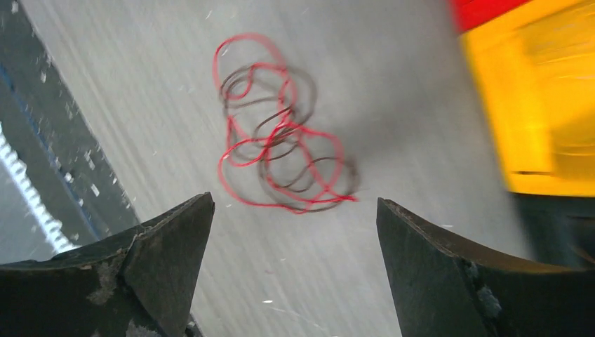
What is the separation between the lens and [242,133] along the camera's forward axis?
0.285 m

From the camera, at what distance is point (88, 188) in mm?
335

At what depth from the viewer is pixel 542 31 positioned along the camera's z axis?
216 mm

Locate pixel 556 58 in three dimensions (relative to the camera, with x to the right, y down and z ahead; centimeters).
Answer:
(18.8, -8.1, 22.0)

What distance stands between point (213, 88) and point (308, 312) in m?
0.243

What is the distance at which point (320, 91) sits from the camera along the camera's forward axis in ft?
0.862

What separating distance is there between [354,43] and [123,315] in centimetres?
24.0

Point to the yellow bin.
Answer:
[540, 105]

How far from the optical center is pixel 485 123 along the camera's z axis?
0.242 meters

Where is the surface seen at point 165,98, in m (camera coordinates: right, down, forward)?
(-0.130, -0.069, 0.293)

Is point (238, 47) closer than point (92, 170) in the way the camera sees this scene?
Yes

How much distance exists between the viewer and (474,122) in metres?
0.244

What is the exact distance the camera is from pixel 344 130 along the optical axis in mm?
266

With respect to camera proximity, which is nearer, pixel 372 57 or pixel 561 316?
pixel 561 316

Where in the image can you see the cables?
(281, 150)

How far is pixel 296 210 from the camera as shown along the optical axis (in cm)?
29.2

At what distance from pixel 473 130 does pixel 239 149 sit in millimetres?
204

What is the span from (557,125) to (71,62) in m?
0.441

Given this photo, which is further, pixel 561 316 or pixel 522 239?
pixel 522 239
